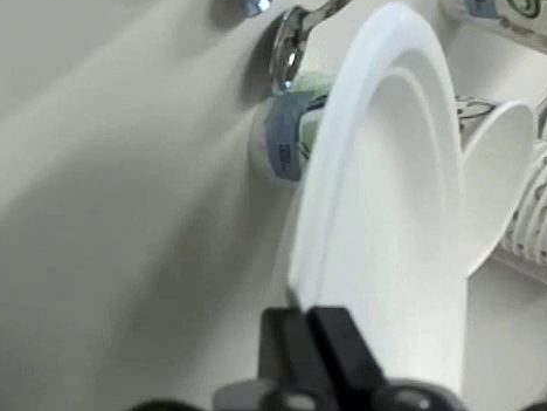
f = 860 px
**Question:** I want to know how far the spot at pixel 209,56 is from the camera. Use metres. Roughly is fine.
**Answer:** 0.38 m

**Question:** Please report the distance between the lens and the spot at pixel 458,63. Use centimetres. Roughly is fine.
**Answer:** 58 cm

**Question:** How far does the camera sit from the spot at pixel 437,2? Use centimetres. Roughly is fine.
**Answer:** 53 cm

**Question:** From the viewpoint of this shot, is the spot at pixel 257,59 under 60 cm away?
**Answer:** yes

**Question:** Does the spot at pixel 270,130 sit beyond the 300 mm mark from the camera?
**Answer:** yes

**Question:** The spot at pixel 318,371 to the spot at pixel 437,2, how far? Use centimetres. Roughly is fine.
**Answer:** 42 cm

